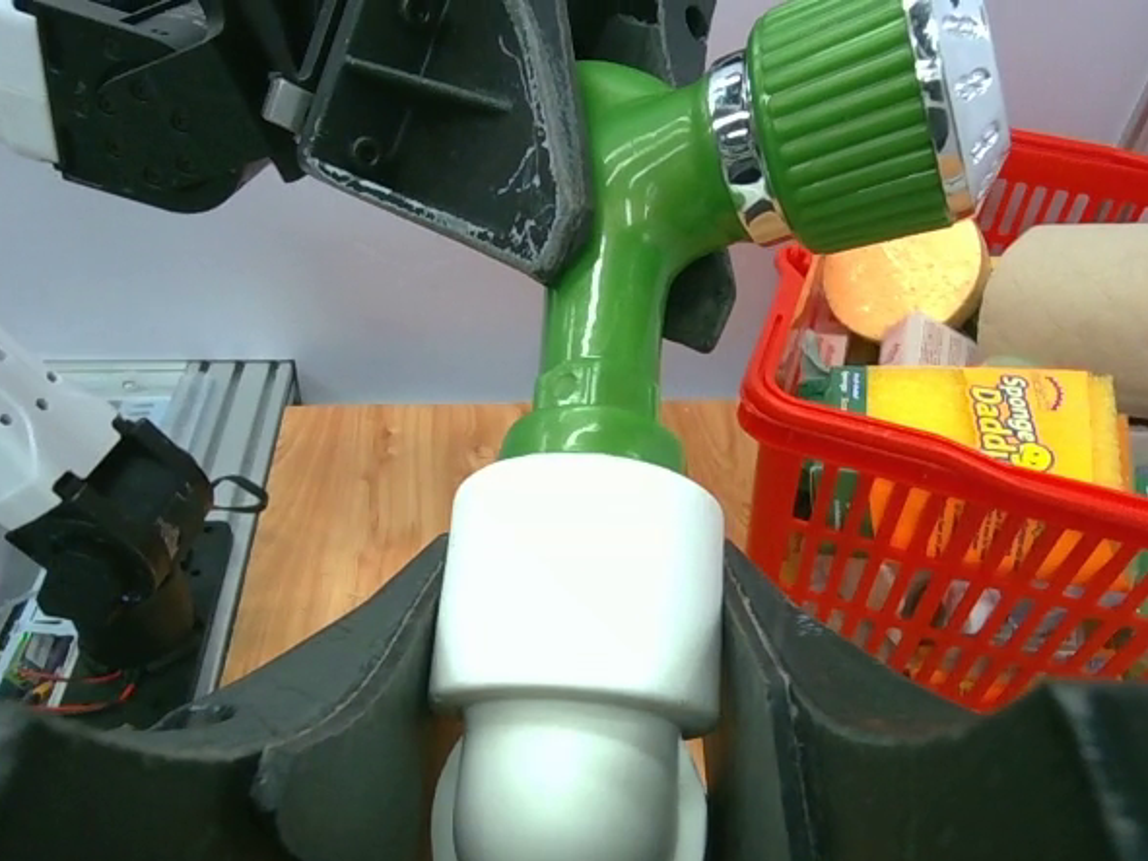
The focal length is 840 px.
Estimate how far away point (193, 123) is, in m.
0.26
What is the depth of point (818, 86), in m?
0.12
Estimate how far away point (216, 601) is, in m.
0.54
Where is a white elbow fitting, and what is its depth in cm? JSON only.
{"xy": [583, 568], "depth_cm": 10.6}
